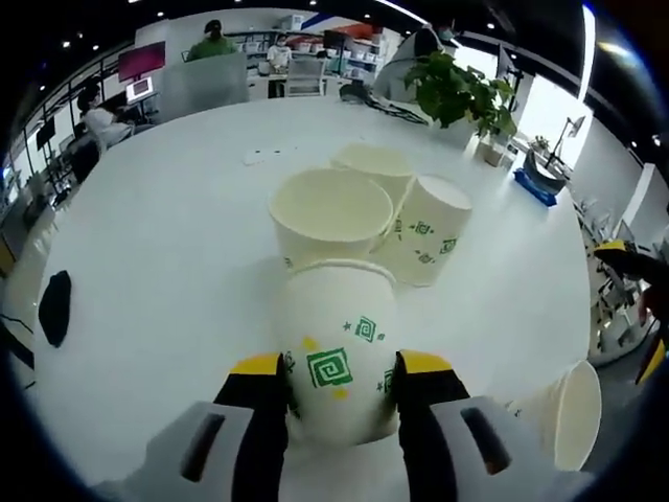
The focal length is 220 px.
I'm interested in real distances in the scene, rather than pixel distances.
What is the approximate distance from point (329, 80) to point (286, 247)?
308.1cm

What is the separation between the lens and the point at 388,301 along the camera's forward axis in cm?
10.3

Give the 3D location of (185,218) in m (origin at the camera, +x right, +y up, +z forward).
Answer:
(-0.182, 0.038, 0.215)

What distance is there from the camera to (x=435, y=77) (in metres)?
0.44

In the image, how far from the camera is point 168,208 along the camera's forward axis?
0.22 m

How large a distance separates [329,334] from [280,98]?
0.97 meters

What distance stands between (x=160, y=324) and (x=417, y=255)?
225 millimetres

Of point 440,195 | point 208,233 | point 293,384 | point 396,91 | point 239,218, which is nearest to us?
point 293,384

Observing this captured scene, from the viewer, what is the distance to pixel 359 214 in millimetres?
119

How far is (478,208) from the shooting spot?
0.32 m

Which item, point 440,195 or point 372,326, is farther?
point 440,195

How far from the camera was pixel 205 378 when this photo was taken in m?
0.12

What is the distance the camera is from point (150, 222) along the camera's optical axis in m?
0.20

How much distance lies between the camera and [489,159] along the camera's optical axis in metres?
0.53

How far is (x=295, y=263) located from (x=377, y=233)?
0.158 ft

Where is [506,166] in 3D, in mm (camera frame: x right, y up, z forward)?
(569, 283, 553)

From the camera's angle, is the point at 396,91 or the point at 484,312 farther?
the point at 396,91

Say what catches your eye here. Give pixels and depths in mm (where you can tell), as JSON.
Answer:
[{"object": "upright cup", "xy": [329, 214], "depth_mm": 116}, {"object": "round white table", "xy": [157, 241], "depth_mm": 186}, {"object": "upside-down cup", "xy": [429, 241], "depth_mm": 162}, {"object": "lone cup", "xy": [564, 413]}, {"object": "potted plant", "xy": [455, 99], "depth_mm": 449}]
